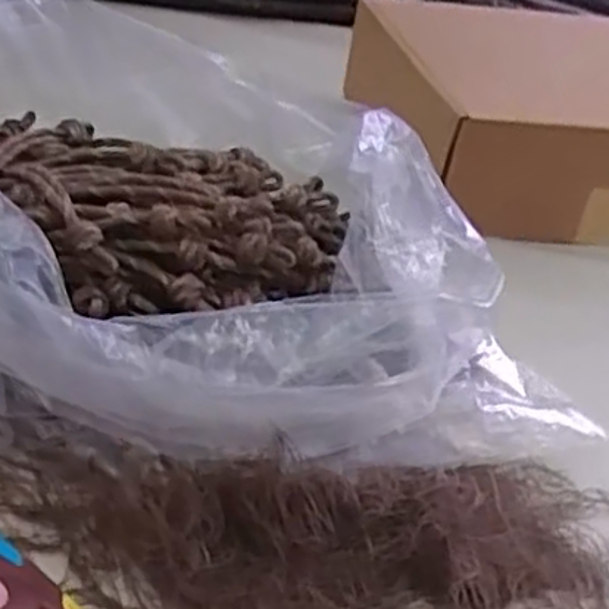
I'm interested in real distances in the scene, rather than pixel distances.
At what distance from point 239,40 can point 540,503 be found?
0.739 m

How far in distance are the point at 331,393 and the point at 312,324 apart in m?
0.032

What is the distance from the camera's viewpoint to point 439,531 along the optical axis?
1.254ft

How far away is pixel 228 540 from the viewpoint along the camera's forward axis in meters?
0.368

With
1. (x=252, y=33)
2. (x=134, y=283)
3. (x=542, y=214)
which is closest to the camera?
(x=134, y=283)

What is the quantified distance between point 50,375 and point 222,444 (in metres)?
0.074

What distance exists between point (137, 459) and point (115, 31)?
0.319 meters

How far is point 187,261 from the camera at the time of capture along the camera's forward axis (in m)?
0.441

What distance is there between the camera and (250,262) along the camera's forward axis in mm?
463

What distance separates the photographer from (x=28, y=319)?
35.9 cm

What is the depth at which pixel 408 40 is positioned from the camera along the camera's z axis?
2.887 ft

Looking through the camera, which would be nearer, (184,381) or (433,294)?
(184,381)

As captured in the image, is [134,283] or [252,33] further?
[252,33]

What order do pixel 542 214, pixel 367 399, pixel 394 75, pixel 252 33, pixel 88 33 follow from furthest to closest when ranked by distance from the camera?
pixel 252 33 → pixel 394 75 → pixel 542 214 → pixel 88 33 → pixel 367 399

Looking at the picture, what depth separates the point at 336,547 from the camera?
0.370m

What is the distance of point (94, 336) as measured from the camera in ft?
1.153

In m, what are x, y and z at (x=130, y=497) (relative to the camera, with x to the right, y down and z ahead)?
(-0.076, 0.084, 0.394)

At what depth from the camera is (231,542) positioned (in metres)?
0.368

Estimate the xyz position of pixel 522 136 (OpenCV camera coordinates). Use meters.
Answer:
(0.148, -0.113, 0.657)

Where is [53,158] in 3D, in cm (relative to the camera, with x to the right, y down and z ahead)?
(-13.3, -7.7, 49.3)

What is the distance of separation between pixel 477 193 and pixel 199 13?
0.454 m

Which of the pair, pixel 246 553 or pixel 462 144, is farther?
pixel 462 144

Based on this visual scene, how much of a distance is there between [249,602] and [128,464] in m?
0.086
